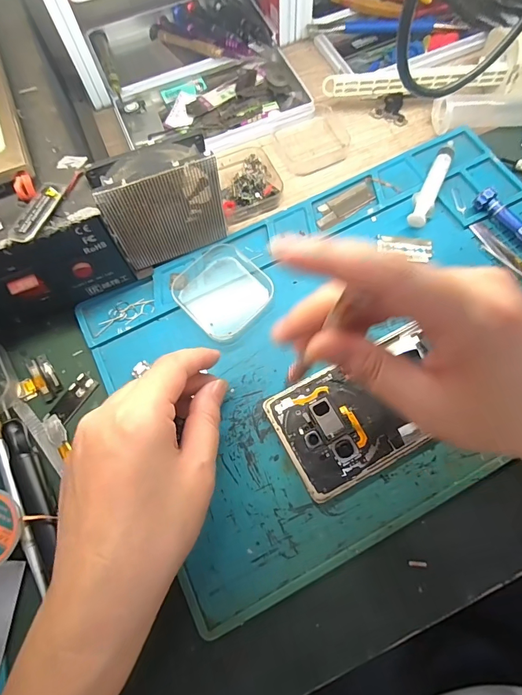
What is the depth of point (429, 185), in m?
0.317
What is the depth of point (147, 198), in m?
0.267
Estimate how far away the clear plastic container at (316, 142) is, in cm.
36.1
